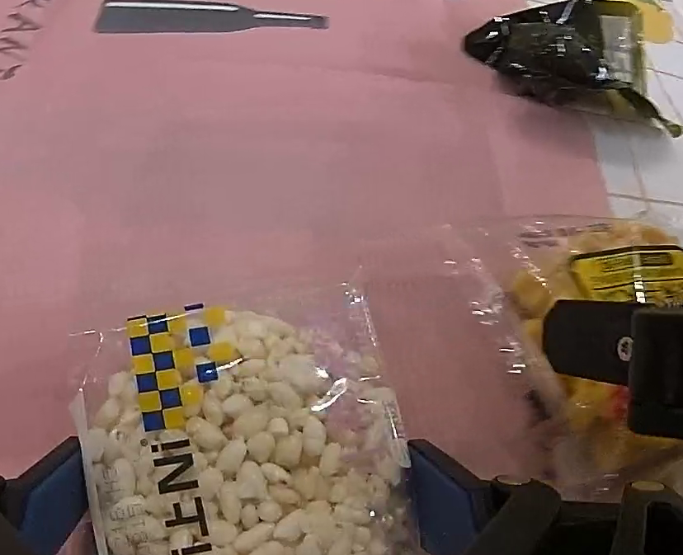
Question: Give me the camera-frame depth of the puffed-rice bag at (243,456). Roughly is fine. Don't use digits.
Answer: One hundred thirty-two millimetres

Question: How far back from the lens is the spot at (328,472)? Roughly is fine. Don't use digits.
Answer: One hundred thirty-three millimetres

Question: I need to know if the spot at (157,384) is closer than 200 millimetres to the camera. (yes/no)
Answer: Yes

